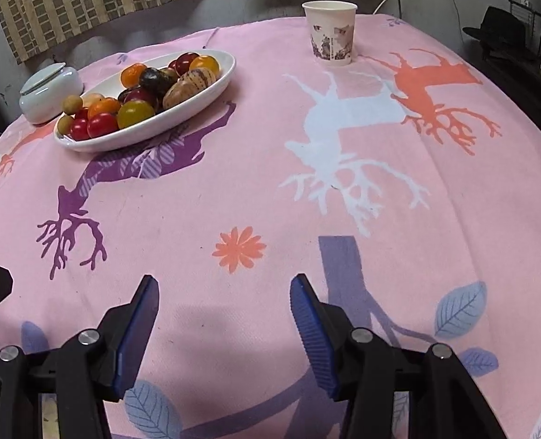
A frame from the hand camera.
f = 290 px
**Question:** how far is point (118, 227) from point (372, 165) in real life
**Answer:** roughly 20.2 centimetres

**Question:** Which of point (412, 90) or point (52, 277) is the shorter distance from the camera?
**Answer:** point (52, 277)

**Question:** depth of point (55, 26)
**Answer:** roughly 72.3 centimetres

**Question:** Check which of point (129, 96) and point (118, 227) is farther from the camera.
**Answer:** point (129, 96)

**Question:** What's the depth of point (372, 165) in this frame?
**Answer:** roughly 20.9 centimetres

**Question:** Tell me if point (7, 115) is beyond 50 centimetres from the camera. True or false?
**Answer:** true

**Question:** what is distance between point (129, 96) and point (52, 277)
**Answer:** roughly 20.3 centimetres

